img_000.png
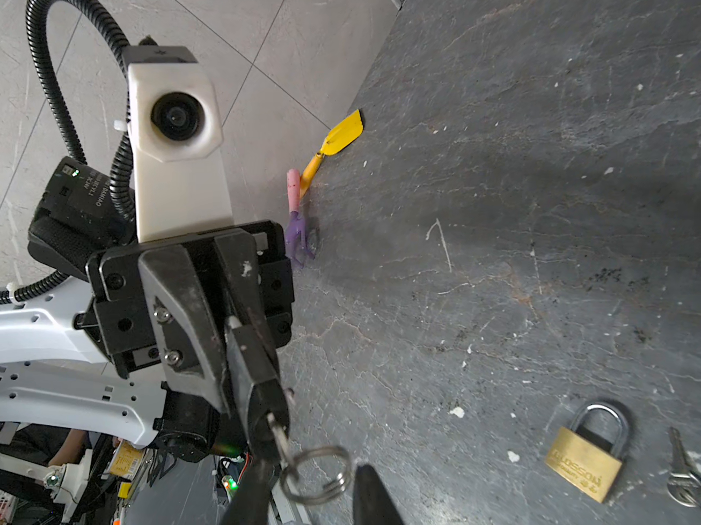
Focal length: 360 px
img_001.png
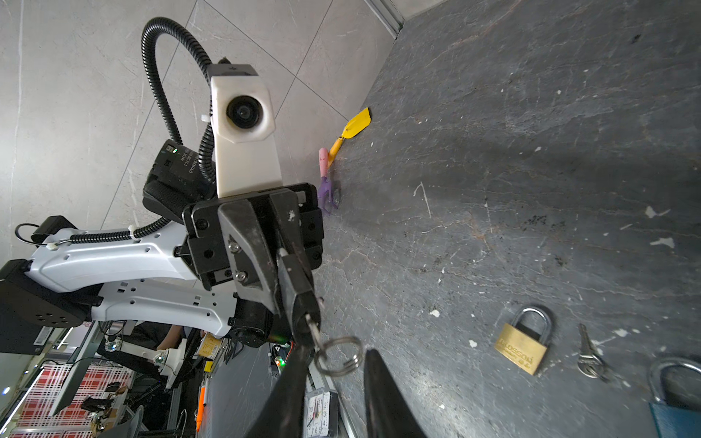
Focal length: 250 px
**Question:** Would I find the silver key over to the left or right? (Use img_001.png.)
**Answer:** Right.

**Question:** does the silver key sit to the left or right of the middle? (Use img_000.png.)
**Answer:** Right.

